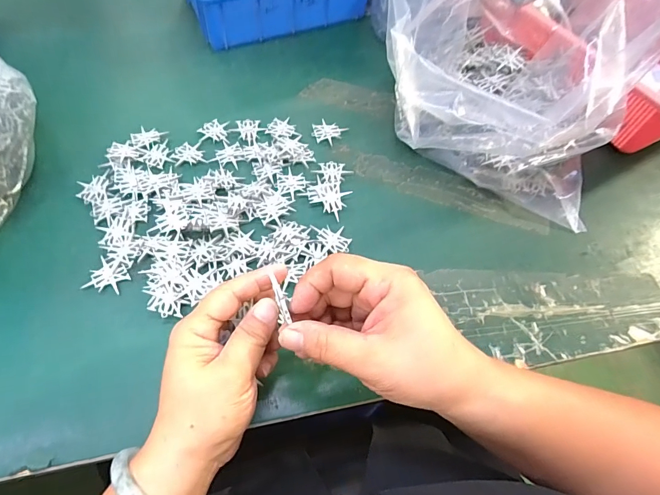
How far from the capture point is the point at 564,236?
393 millimetres

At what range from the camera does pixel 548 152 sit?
0.391m

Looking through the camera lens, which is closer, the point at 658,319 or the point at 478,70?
the point at 658,319

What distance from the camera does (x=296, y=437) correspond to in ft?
1.160

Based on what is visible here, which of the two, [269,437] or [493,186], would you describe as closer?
[269,437]

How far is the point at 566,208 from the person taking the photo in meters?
0.403

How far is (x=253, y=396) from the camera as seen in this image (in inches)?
8.68

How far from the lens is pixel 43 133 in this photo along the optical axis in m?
0.385

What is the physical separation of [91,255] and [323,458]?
26.4 centimetres

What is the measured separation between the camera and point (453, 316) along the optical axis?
33.8 cm

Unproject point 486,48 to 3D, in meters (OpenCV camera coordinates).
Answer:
(0.166, -0.214, 0.431)

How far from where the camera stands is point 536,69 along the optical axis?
0.418 m

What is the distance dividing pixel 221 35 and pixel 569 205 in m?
0.437

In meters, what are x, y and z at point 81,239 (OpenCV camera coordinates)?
(-0.232, -0.008, 0.337)

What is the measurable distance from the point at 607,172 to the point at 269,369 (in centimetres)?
41.0

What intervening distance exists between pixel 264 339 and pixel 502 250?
0.253 meters

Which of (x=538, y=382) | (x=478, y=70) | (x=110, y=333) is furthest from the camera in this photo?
(x=478, y=70)

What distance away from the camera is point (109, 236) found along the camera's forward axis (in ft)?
1.106

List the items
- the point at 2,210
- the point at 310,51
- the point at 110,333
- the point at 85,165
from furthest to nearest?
1. the point at 310,51
2. the point at 85,165
3. the point at 2,210
4. the point at 110,333

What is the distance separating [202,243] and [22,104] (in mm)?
227

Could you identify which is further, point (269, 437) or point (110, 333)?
point (269, 437)

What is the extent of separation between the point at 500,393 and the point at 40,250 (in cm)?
38.2

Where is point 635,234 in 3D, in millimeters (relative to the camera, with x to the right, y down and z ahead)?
(285, -12, 390)
